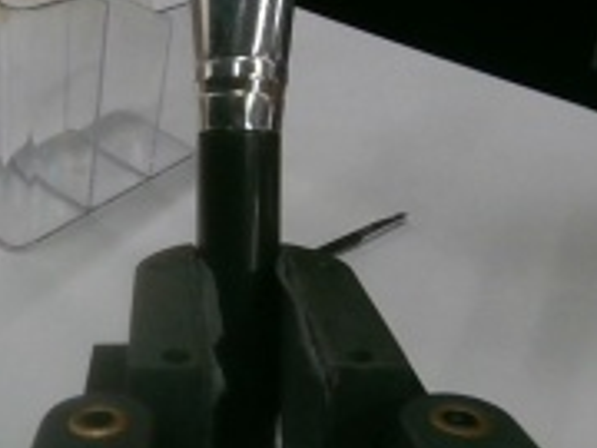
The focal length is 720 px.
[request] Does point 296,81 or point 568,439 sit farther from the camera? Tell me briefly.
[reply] Comparing how far point 296,81 and point 568,439 are from the camera, the farther is point 296,81.
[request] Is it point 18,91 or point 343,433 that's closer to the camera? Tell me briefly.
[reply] The nearer to the camera, of point 18,91 and point 343,433, is point 343,433.
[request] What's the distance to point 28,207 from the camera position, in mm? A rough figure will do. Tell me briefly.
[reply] The estimated depth of point 28,207 from the camera is 267 mm.
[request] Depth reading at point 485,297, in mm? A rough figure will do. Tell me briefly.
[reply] In this image, the depth of point 485,297 is roughly 329 mm.
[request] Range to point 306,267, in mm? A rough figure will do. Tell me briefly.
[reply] Point 306,267 is at a depth of 91 mm.
